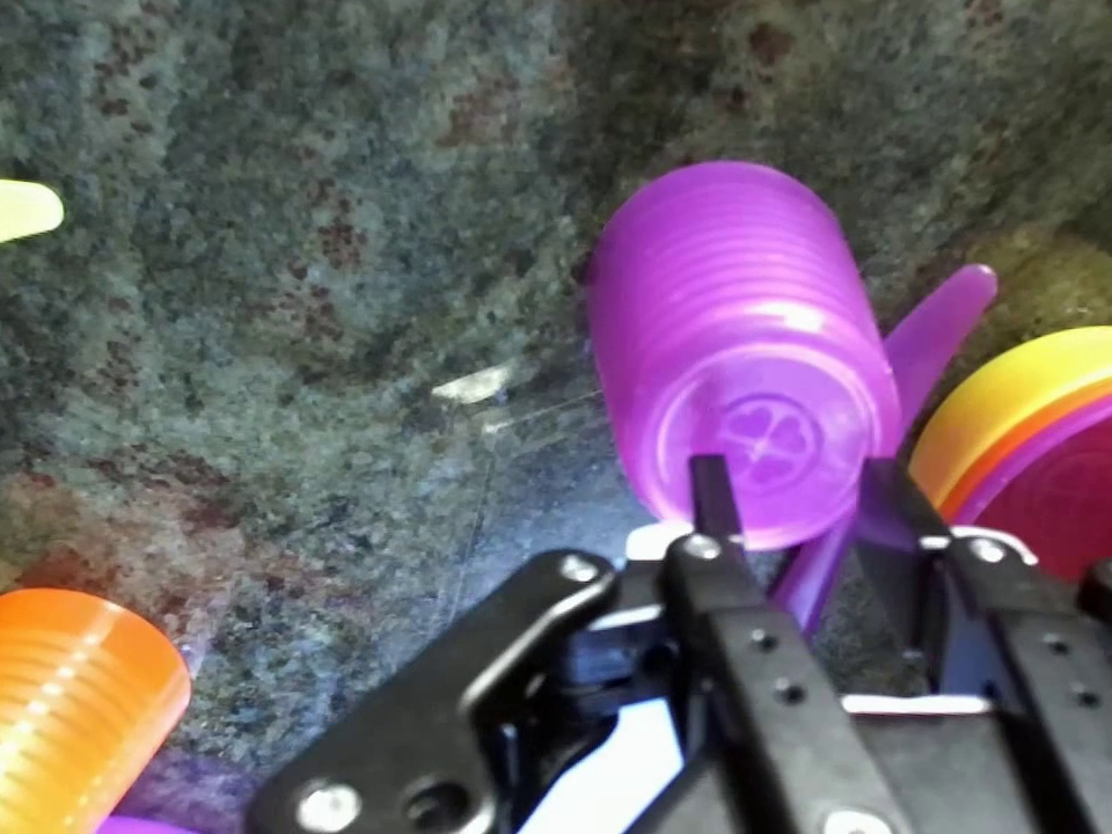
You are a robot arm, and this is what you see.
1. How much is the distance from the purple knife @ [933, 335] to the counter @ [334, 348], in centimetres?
Just about 17.5 centimetres.
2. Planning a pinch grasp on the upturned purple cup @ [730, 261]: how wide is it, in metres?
I'd estimate 0.058 metres.
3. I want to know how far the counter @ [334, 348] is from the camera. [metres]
Maybe 0.247 metres.
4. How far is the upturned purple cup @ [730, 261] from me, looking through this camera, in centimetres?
Estimated at 17.3 centimetres.
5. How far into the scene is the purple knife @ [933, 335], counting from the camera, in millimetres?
Roughly 250 millimetres.
